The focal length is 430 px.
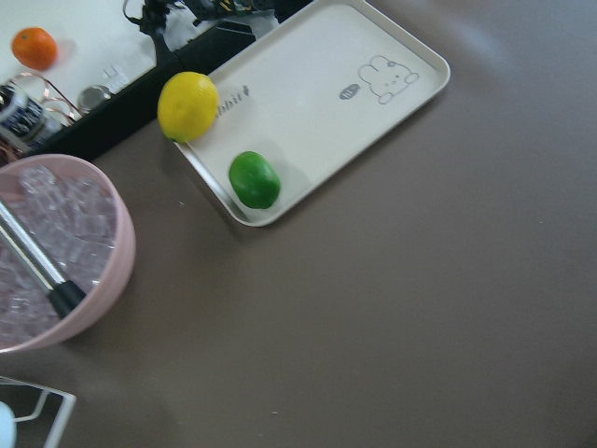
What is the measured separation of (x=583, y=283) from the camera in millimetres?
401

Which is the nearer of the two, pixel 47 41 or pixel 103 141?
pixel 103 141

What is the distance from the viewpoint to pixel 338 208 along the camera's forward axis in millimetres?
465

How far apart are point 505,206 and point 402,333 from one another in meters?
0.167

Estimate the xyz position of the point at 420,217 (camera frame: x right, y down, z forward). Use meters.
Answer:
(0.125, -0.009, 0.448)

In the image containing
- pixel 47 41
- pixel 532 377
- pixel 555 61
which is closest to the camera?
pixel 532 377

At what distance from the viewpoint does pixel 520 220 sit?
0.431 m

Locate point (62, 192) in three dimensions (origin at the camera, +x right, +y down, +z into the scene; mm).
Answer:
(-241, -35, 443)

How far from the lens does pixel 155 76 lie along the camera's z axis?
1.709 feet

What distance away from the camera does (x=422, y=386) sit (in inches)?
15.33

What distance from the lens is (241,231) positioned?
0.473m

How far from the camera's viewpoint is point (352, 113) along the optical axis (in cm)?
50.4

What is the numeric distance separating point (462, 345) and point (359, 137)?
24.3 cm

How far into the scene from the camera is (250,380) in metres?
0.414

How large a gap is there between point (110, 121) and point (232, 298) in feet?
0.874

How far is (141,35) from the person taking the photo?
63.7 cm

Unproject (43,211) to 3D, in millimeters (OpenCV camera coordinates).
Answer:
(-261, -15, 442)

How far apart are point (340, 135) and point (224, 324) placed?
0.244 metres

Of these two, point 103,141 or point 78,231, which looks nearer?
point 78,231

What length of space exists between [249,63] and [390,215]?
274 mm

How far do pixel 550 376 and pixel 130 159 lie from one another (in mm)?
501

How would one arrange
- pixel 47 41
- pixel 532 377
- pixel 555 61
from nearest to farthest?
pixel 532 377 → pixel 555 61 → pixel 47 41

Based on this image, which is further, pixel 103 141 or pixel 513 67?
pixel 103 141
